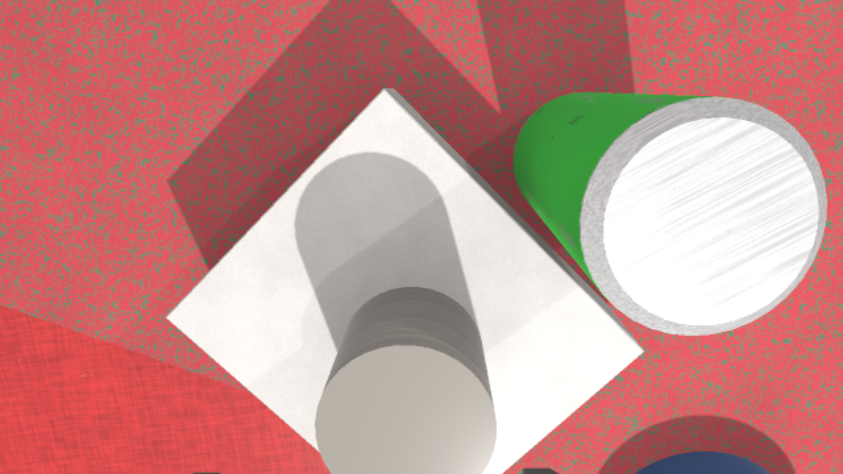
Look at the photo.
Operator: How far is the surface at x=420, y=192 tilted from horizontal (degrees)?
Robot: 0 deg
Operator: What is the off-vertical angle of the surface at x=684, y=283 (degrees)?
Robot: 90 deg
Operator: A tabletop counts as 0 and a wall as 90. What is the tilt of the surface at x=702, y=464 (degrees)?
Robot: 90 deg
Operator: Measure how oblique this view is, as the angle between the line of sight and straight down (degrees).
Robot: 13 deg
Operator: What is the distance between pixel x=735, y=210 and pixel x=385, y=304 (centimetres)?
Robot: 11 centimetres
